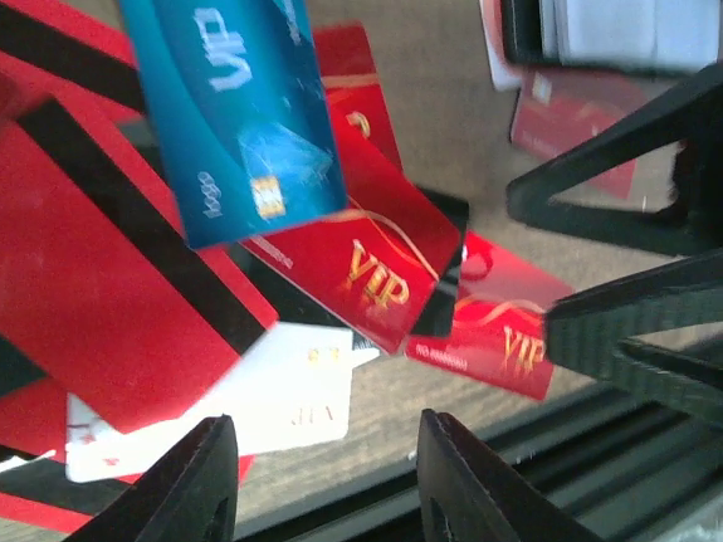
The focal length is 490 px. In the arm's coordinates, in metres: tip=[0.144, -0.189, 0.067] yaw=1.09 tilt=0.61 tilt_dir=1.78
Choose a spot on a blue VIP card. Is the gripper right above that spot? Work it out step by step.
Blue VIP card: pixel (234, 97)
Going straight down, the gripper lands at: (234, 370)
Error right in the image ≈ 0.000 m
Error up in the image ≈ 0.079 m
Image right, in the arm's axes = (cos(yaw), sin(yaw)) = (cos(1.09), sin(1.09)) = (0.462, 0.887)
Image up, in the arm's axes = (-sin(yaw), cos(yaw)) = (-0.887, 0.462)
Move = error right · image right + error up · image up = 0.000 · (0.462, 0.887) + 0.079 · (-0.887, 0.462) = (-0.070, 0.036) m
Goal = tip + move = (0.144, -0.189) + (-0.070, 0.036) = (0.074, -0.153) m
Distance to move = √((-0.070)² + 0.036²) = 0.079 m
Lined up (within 0.02 m)? 0.079 ≥ 0.02, so no
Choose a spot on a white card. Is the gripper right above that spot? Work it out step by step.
White card: pixel (284, 411)
Going straight down, the gripper lands at: (234, 370)
Error right in the image ≈ 0.016 m
Error up in the image ≈ -0.016 m
Image right, in the arm's axes = (cos(yaw), sin(yaw)) = (cos(1.09), sin(1.09)) = (0.462, 0.887)
Image up, in the arm's axes = (-sin(yaw), cos(yaw)) = (-0.887, 0.462)
Move = error right · image right + error up · image up = 0.016 · (0.462, 0.887) + (-0.016) · (-0.887, 0.462) = (0.022, 0.007) m
Goal = tip + move = (0.144, -0.189) + (0.022, 0.007) = (0.166, -0.182) m
Distance to move = √(0.022² + 0.007²) = 0.023 m
Lined up (within 0.02 m)? 0.023 ≥ 0.02, so no
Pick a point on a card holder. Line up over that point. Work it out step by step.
Card holder: pixel (610, 14)
Going straight down, the gripper lands at: (234, 370)
Error right in the image ≈ 0.160 m
Error up in the image ≈ 0.131 m
Image right, in the arm's axes = (cos(yaw), sin(yaw)) = (cos(1.09), sin(1.09)) = (0.462, 0.887)
Image up, in the arm's axes = (-sin(yaw), cos(yaw)) = (-0.887, 0.462)
Move = error right · image right + error up · image up = 0.160 · (0.462, 0.887) + 0.131 · (-0.887, 0.462) = (-0.042, 0.202) m
Goal = tip + move = (0.144, -0.189) + (-0.042, 0.202) = (0.102, 0.013) m
Distance to move = √((-0.042)² + 0.202²) = 0.206 m
Already lined up (within 0.02 m)? 0.206 ≥ 0.02, so no
